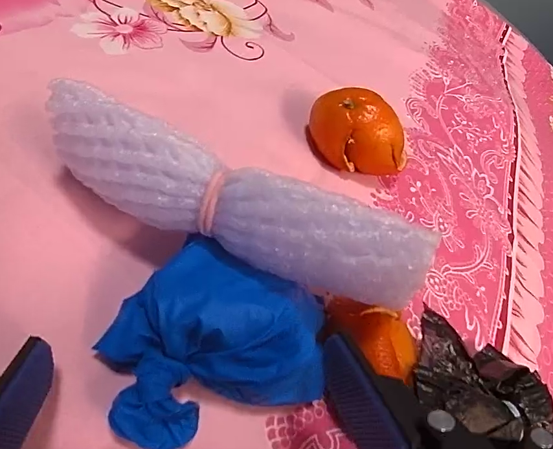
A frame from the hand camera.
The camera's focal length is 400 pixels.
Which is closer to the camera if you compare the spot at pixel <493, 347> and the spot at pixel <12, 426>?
the spot at pixel <12, 426>

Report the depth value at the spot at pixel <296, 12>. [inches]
about 13.3 in

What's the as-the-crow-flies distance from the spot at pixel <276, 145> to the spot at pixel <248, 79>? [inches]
about 2.4 in

